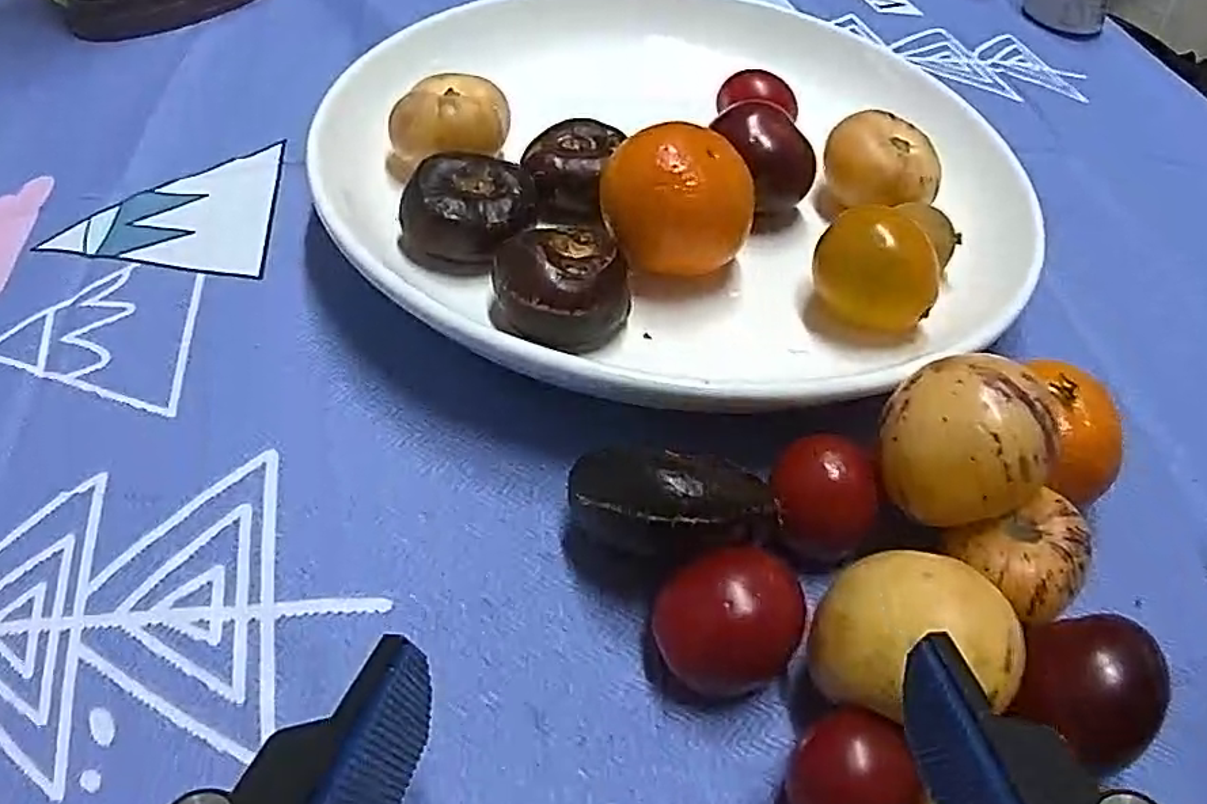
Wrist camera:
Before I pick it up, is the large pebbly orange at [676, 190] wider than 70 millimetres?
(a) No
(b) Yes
(a) No
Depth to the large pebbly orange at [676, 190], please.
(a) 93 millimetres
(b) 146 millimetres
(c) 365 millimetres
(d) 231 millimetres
(d) 231 millimetres
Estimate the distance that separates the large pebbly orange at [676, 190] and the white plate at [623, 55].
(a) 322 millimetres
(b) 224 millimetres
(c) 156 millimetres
(c) 156 millimetres
